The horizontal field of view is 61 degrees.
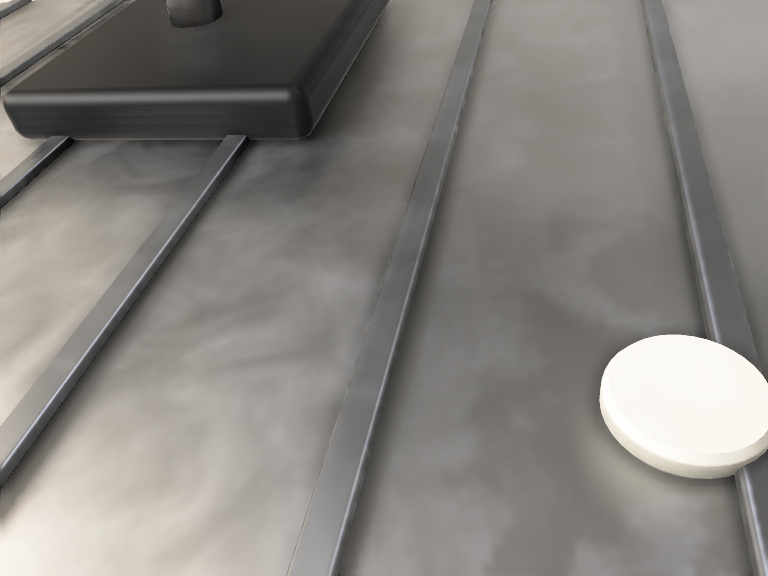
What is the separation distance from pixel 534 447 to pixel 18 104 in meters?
0.438

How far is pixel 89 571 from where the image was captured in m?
0.228

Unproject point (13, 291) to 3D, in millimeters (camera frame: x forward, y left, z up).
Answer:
(358, 203, -2)

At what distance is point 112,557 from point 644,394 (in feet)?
0.654

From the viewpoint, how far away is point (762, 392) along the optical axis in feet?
0.762

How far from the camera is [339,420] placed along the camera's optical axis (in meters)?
0.255

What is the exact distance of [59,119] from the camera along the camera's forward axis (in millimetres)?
472

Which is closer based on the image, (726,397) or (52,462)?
(726,397)

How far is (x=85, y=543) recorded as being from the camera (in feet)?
0.777

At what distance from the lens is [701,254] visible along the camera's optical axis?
30.1cm

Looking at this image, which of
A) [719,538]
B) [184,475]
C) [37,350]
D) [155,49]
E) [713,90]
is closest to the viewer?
[719,538]

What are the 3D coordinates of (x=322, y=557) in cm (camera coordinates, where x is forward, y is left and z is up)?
(21.3, 2.0, -8.8)

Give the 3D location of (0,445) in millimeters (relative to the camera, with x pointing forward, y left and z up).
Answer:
(266, 156, -64)

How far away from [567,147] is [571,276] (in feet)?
0.398

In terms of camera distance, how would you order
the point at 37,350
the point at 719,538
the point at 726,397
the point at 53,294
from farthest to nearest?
the point at 53,294
the point at 37,350
the point at 726,397
the point at 719,538

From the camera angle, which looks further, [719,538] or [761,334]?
[761,334]

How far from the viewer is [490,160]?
0.400 metres

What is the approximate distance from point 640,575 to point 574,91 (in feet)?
1.119

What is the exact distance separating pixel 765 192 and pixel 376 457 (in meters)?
0.251

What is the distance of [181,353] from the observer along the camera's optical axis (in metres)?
0.305

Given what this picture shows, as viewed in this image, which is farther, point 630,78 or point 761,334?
point 630,78

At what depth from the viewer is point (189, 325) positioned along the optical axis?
31.9 cm

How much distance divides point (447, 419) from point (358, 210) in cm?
15.8
